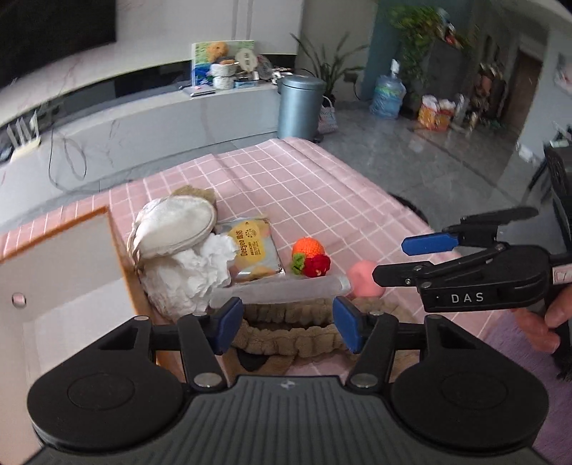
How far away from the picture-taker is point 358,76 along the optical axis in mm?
2044

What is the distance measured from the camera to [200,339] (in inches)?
3.32

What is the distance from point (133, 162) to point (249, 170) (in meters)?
1.073

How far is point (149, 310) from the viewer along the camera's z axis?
25.2 centimetres

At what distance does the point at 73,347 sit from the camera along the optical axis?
0.226 m

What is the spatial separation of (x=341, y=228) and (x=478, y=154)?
100.39 inches

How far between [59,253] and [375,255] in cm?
42.7

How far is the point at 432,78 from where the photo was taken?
6.751 feet

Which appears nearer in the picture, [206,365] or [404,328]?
[206,365]

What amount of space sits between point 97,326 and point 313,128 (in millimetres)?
1537

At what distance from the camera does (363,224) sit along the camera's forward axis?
43.8cm

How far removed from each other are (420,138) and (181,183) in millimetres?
2188

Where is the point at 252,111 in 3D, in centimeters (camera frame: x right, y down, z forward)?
(-20.8, -76.9, 146.1)

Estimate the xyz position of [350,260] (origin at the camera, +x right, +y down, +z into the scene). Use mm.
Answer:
(90, 31, 375)

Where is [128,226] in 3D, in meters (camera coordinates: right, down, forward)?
(-0.259, -0.021, 0.381)

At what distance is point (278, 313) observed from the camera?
26.4cm

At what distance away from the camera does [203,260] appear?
275mm

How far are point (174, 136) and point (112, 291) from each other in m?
1.243

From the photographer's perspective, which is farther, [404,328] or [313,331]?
[313,331]

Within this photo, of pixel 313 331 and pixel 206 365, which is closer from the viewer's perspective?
pixel 206 365

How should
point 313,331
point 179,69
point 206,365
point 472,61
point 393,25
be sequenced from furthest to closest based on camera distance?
point 472,61 > point 393,25 > point 179,69 > point 313,331 > point 206,365

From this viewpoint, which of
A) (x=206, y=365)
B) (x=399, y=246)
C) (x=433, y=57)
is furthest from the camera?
(x=433, y=57)

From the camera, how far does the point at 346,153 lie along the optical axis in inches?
60.66
